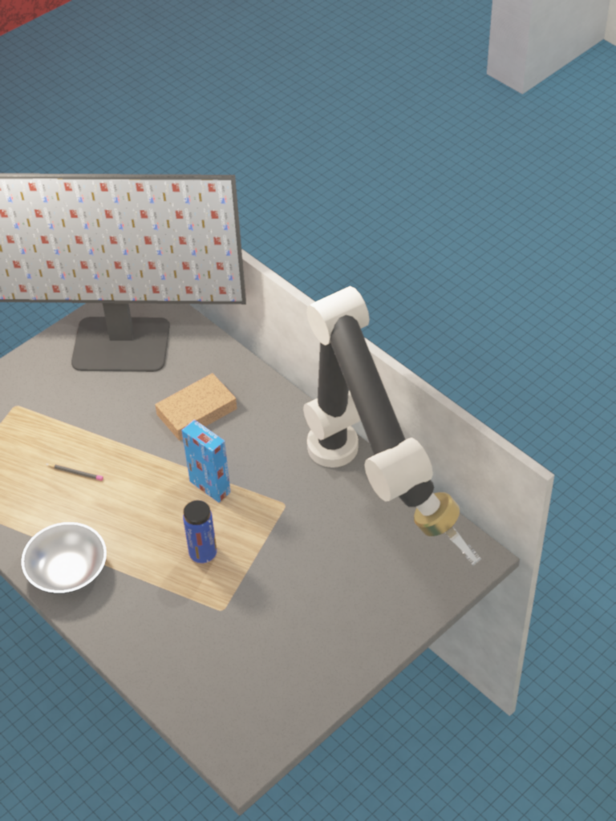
Operator: will need to grip the jar, how wide is it
In feet, please. Digits only.
Robot: 0.2
Operator: Find the distance between the jar and the camera. In feet, please. Digits only.
Robot: 9.5
